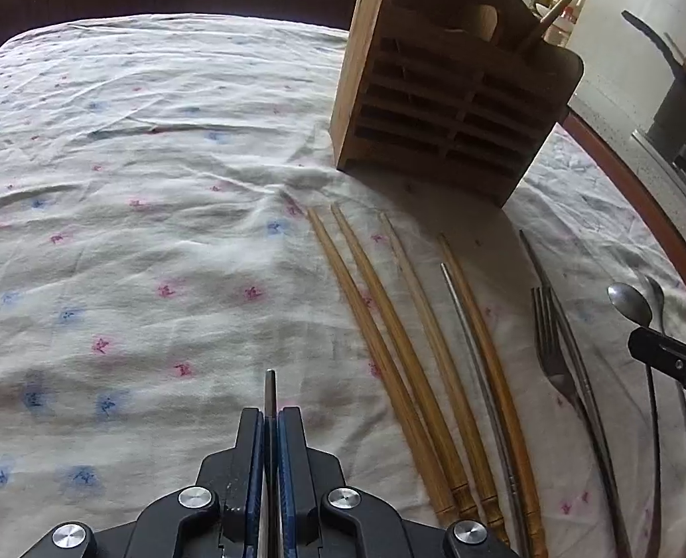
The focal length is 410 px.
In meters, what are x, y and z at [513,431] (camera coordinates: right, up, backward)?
(0.085, -0.070, -0.176)

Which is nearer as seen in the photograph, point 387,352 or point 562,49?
point 387,352

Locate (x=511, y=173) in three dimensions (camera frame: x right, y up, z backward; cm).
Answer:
(13.0, 8.1, -28.8)

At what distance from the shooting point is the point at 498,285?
0.24 m

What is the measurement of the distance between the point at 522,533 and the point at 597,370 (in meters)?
0.13

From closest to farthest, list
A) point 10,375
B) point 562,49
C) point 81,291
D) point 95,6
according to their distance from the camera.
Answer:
point 10,375
point 81,291
point 562,49
point 95,6

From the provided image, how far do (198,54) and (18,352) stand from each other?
0.34 metres

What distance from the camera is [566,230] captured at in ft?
1.07

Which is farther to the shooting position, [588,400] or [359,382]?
[588,400]

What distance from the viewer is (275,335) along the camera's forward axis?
0.567 feet

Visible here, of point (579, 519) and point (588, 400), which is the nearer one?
point (579, 519)

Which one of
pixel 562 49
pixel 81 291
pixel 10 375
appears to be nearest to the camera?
pixel 10 375

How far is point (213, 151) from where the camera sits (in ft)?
0.81

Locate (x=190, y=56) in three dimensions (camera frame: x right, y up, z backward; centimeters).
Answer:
(-13.9, 22.4, -34.4)

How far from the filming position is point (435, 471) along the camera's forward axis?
6.03 inches

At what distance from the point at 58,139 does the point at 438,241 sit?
10.28 inches

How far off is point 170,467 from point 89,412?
3.8cm

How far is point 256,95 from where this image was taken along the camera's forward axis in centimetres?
31.1

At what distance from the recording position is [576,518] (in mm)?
158

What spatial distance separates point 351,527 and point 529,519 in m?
0.14

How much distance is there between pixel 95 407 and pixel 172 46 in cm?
38.6

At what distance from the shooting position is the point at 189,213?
0.671 feet

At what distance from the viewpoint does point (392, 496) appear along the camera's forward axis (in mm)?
143
